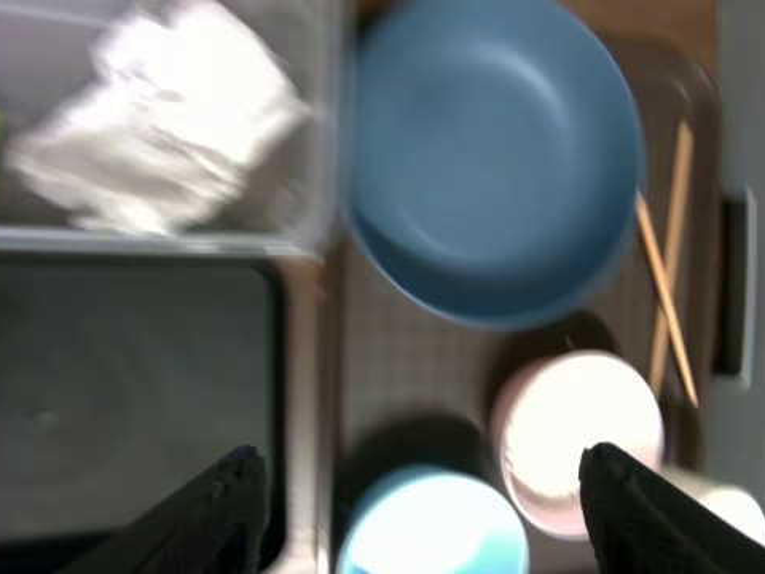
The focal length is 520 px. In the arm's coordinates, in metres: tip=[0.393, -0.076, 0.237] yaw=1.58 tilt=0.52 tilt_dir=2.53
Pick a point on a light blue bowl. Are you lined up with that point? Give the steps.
Light blue bowl: pixel (435, 525)
Where the gripper would land: (297, 325)
Offset right in the picture ≈ 0.093 m
Offset up in the picture ≈ -0.142 m
Picture right, in the arm's axes = (cos(yaw), sin(yaw)) = (cos(1.58), sin(1.58)) = (-0.009, 1.000)
Picture up, in the arm's axes = (-sin(yaw), cos(yaw)) = (-1.000, -0.009)
Move = offset right × picture right + offset up × picture up = 0.093 × (-0.009, 1.000) + (-0.142) × (-1.000, -0.009) = (0.141, 0.094) m
New position = tip + move = (0.393, -0.076) + (0.141, 0.094) = (0.534, 0.018) m
Distance to move = √(0.141² + 0.094²) = 0.169 m
Lined up (within 0.02 m)? 0.169 ≥ 0.02, so no
